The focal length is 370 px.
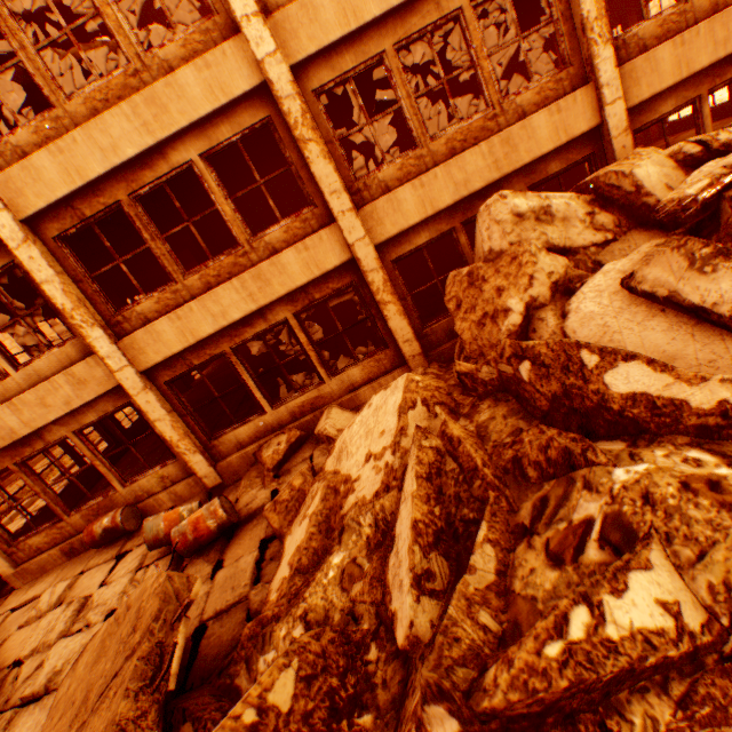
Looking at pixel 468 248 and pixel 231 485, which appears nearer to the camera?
pixel 468 248

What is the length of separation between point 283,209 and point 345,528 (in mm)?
12320

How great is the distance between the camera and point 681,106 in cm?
675

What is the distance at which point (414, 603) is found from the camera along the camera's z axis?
2.75m

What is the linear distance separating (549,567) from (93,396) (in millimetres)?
7937

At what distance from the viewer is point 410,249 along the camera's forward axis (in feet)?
22.8

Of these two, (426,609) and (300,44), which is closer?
(426,609)

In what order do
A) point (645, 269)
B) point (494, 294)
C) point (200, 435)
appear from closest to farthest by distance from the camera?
point (645, 269)
point (494, 294)
point (200, 435)

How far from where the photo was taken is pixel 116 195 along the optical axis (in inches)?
241

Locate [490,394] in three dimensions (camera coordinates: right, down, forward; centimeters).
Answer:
(137, 31, 403)

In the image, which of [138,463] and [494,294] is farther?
[138,463]

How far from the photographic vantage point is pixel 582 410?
3.22 m

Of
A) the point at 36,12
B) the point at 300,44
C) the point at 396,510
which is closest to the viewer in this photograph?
the point at 396,510

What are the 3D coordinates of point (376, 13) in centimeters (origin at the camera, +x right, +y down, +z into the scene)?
(17, -546, 567)

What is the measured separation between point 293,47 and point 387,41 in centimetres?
151

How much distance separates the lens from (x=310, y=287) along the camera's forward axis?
695 centimetres

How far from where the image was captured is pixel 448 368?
7.17m

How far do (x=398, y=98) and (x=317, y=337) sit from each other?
348 inches

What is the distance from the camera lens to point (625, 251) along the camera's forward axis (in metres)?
5.32

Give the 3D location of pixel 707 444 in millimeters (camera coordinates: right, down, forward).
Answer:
(2440, 560, 2615)

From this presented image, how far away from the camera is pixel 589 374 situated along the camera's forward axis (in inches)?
123

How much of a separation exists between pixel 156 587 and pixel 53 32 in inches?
621

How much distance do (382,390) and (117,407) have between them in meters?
5.62
